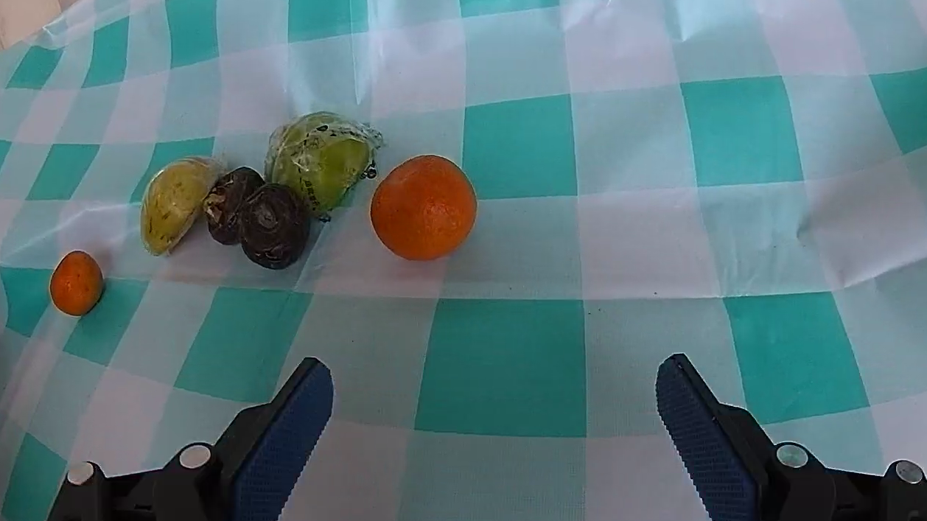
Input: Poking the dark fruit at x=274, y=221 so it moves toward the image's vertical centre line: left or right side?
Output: left
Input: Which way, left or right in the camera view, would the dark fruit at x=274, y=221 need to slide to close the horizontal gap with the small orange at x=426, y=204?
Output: right
